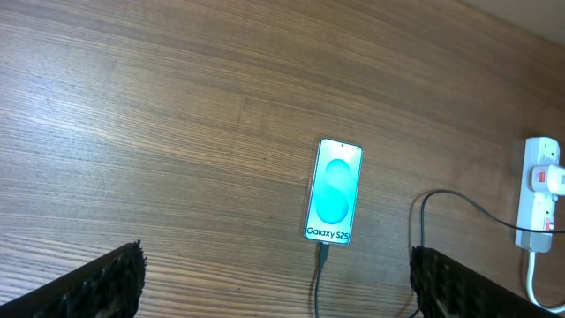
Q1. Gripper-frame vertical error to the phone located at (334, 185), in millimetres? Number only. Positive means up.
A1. -144

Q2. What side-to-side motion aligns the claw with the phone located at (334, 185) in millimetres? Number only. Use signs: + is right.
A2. 74

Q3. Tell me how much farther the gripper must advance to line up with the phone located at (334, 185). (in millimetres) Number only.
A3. 285

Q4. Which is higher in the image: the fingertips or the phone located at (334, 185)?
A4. the phone located at (334, 185)

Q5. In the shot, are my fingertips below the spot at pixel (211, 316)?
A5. no

